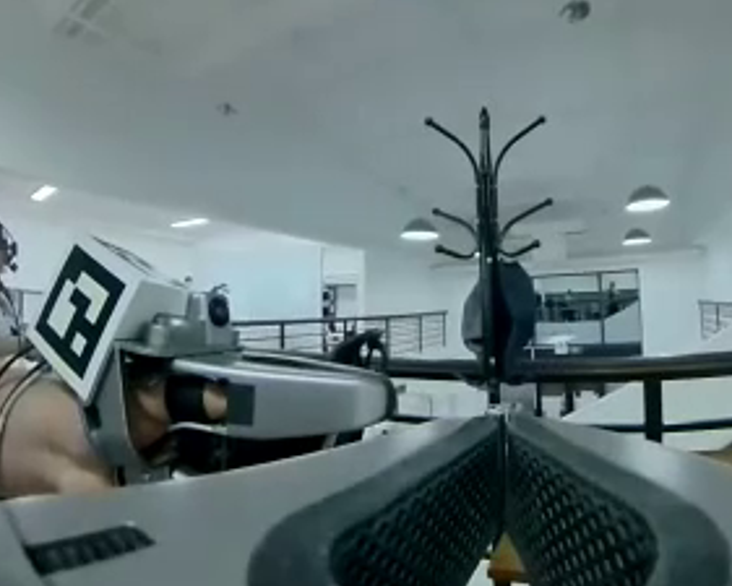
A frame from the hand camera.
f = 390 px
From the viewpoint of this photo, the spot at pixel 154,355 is 20 centimeters away.
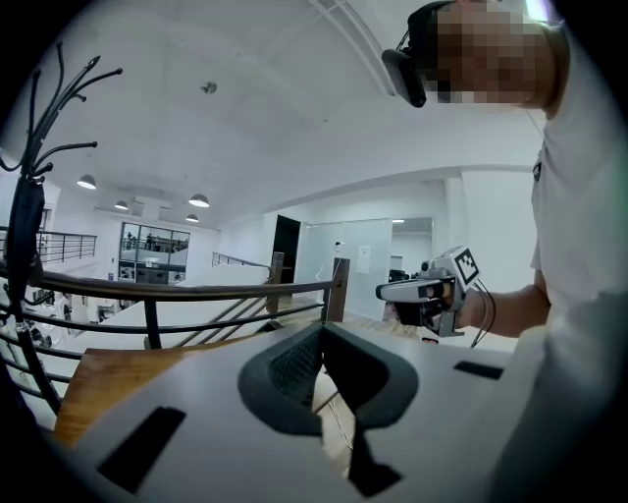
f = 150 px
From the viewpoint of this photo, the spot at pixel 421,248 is 436 centimeters away.
